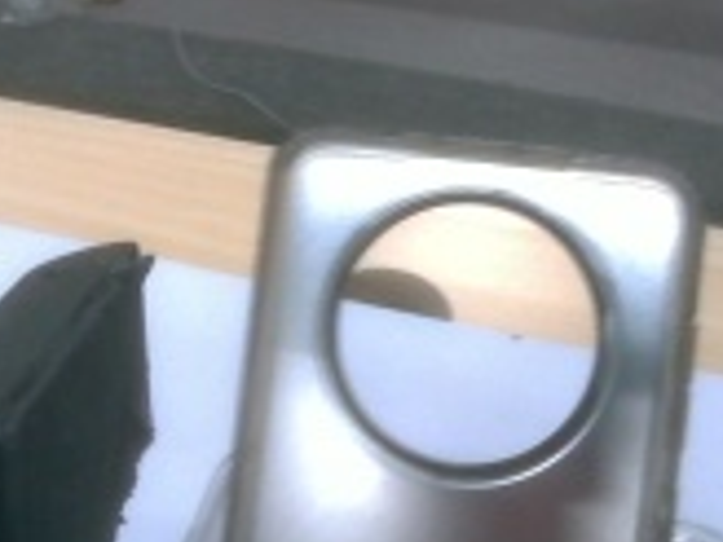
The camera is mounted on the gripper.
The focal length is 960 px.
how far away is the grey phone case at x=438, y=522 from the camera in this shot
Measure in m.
Approximately 0.178 m.

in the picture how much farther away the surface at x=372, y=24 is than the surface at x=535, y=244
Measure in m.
Approximately 1.406 m.

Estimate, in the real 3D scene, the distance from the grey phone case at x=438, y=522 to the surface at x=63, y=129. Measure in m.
Approximately 0.305 m.

